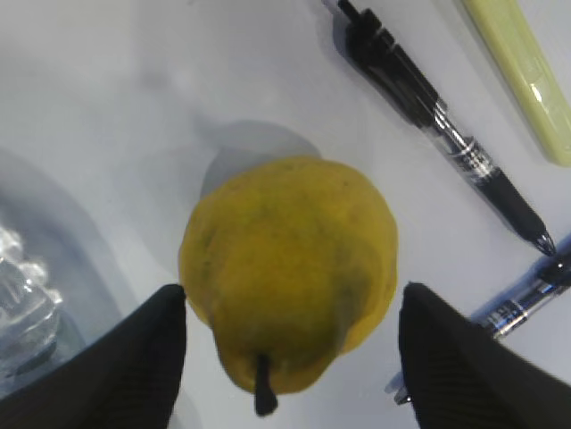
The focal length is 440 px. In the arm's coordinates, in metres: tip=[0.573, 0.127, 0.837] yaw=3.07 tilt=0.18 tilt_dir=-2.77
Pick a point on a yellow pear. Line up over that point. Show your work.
Yellow pear: pixel (288, 255)
Going straight down, the gripper lands at: (294, 316)
Gap right in the picture ≈ -0.003 m
Gap up in the picture ≈ 0.021 m
Picture right, in the arm's axes = (cos(yaw), sin(yaw)) = (cos(3.07), sin(3.07)) = (-0.997, 0.072)
Picture up, in the arm's axes = (-sin(yaw), cos(yaw)) = (-0.072, -0.997)
Move = gap right × picture right + gap up × picture up = -0.003 × (-0.997, 0.072) + 0.021 × (-0.072, -0.997) = (0.001, -0.021) m
Target = tip + move = (0.573, 0.127) + (0.001, -0.021) = (0.574, 0.106) m
Distance to move = √(0.001² + (-0.021)²) = 0.021 m
Lined up to begin with (within 0.02 m)? 0.021 ≥ 0.02, so no
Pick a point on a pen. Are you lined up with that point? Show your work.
Pen: pixel (551, 281)
Going straight down, the gripper lands at: (294, 316)
Gap right in the picture ≈ 0.130 m
Gap up in the picture ≈ -0.028 m (as if seen from straight overhead; perspective puts the point's pixel above the landing spot)
Picture right, in the arm's axes = (cos(yaw), sin(yaw)) = (cos(3.07), sin(3.07)) = (-0.997, 0.072)
Picture up, in the arm's axes = (-sin(yaw), cos(yaw)) = (-0.072, -0.997)
Move = gap right × picture right + gap up × picture up = 0.130 × (-0.997, 0.072) + (-0.028) × (-0.072, -0.997) = (-0.128, 0.037) m
Target = tip + move = (0.573, 0.127) + (-0.128, 0.037) = (0.445, 0.164) m
Distance to move = √((-0.128)² + 0.037²) = 0.133 m
Lined up (within 0.02 m)? 0.133 ≥ 0.02, so no
